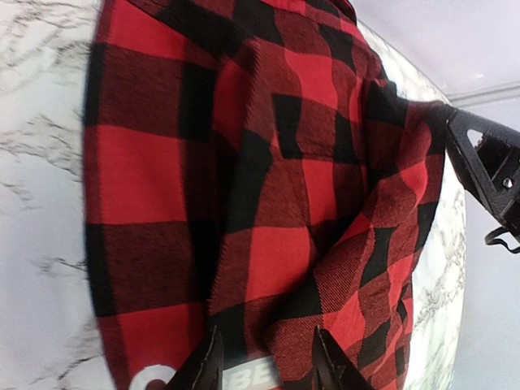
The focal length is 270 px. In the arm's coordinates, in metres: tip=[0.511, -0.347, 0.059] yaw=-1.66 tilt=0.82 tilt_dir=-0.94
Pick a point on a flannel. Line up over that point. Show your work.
Flannel: pixel (264, 176)
Spot straight below the gripper: (235, 326)
Gap right in the picture ≈ 0.008 m
Gap up in the picture ≈ 0.064 m
Picture right, in the arm's axes = (cos(yaw), sin(yaw)) = (cos(-1.66), sin(-1.66)) = (-0.089, -0.996)
Picture up, in the arm's axes = (-sin(yaw), cos(yaw)) = (0.996, -0.089)
Move = gap right * picture right + gap up * picture up = 0.008 * (-0.089, -0.996) + 0.064 * (0.996, -0.089) = (0.063, -0.014) m
New position = tip + move = (0.511, -0.347) + (0.063, -0.014) = (0.574, -0.361) m
Distance to move = sqrt(0.063^2 + (-0.014)^2) = 0.065 m
Already lined up (within 0.02 m)? 0.065 >= 0.02, so no
